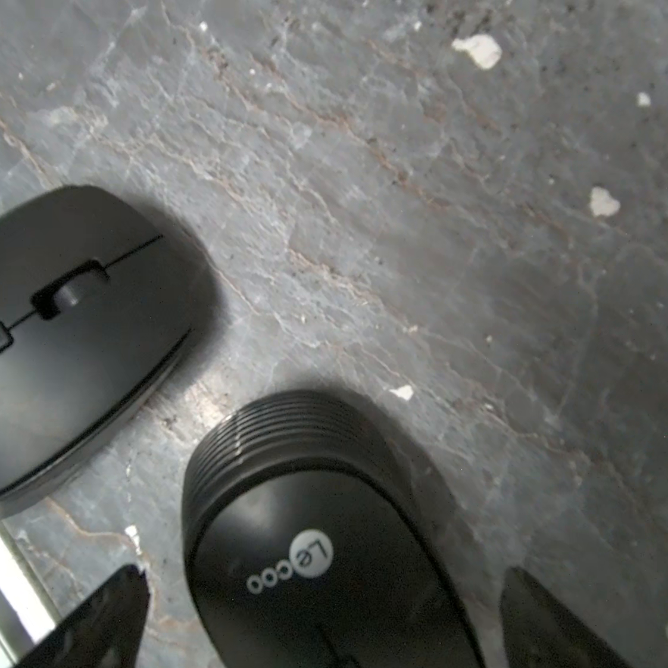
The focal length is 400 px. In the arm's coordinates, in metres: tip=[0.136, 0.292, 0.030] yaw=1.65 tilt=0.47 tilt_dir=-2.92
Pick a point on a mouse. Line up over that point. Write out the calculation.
Mouse: at (13, 355)
Going straight down, the gripper lands at: (330, 585)
Offset right in the picture ≈ -0.075 m
Offset up in the picture ≈ 0.050 m
Picture right, in the arm's axes = (cos(yaw), sin(yaw)) = (cos(1.65), sin(1.65)) = (-0.079, 0.997)
Picture up, in the arm's axes = (-sin(yaw), cos(yaw)) = (-0.997, -0.079)
Move = offset right * picture right + offset up * picture up = -0.075 * (-0.079, 0.997) + 0.050 * (-0.997, -0.079) = (-0.044, -0.079) m
New position = tip + move = (0.136, 0.292) + (-0.044, -0.079) = (0.092, 0.213) m
Distance to move = sqrt((-0.044)^2 + (-0.079)^2) = 0.090 m
Lined up before the move (within 0.02 m)? 0.090 >= 0.02, so no
